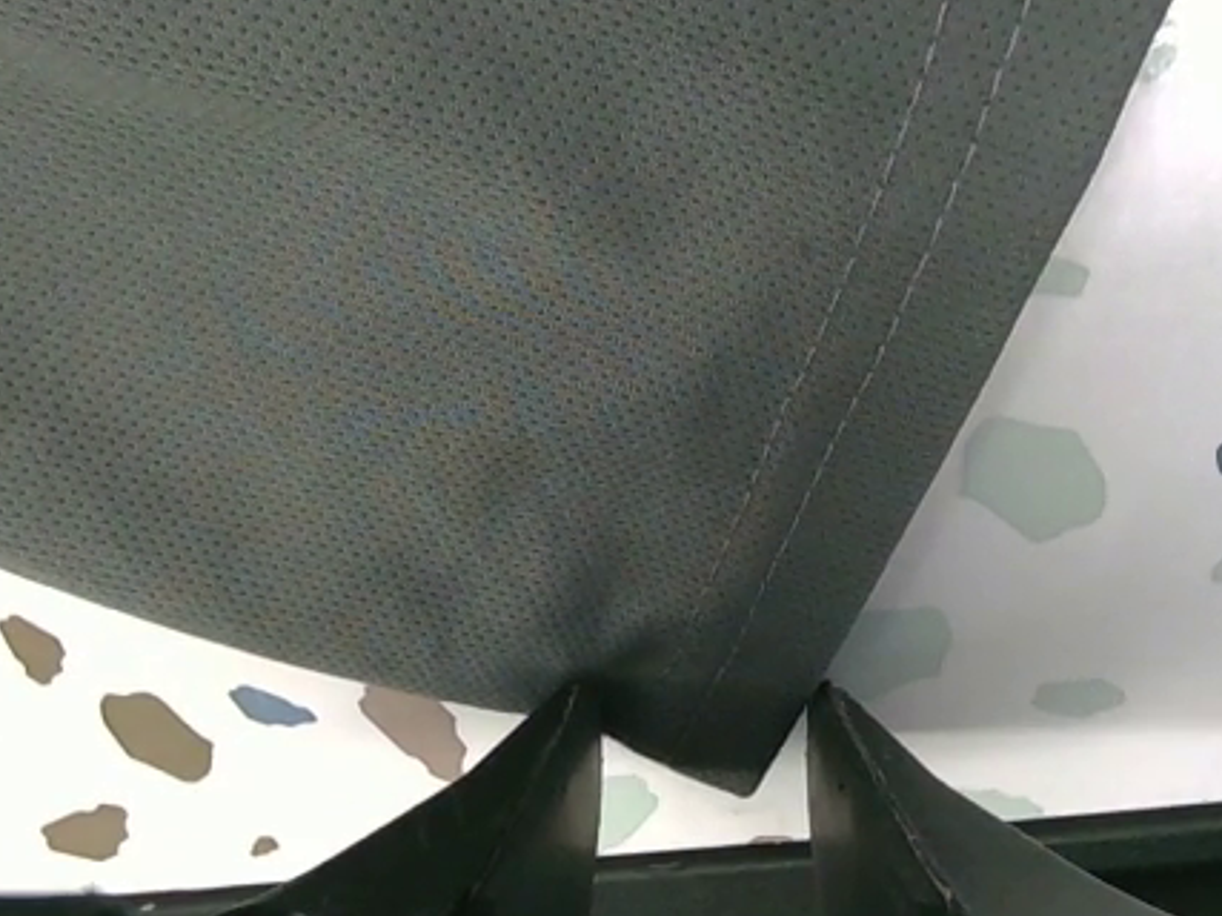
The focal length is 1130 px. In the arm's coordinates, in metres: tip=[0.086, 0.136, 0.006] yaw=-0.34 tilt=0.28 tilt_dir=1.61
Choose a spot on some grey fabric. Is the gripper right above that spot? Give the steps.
Grey fabric: at (450, 290)
Going straight down, the gripper lands at: (702, 717)
Offset right in the picture ≈ -0.027 m
Offset up in the picture ≈ 0.057 m
Picture right, in the arm's axes = (cos(yaw), sin(yaw)) = (cos(-0.34), sin(-0.34)) = (0.943, -0.333)
Picture up, in the arm's axes = (-sin(yaw), cos(yaw)) = (0.333, 0.943)
Move = offset right × picture right + offset up × picture up = -0.027 × (0.943, -0.333) + 0.057 × (0.333, 0.943) = (-0.006, 0.063) m
Goal = tip + move = (0.086, 0.136) + (-0.006, 0.063) = (0.080, 0.199) m
Distance to move = √((-0.006)² + 0.063²) = 0.063 m
Lined up (within 0.02 m)? 0.063 ≥ 0.02, so no
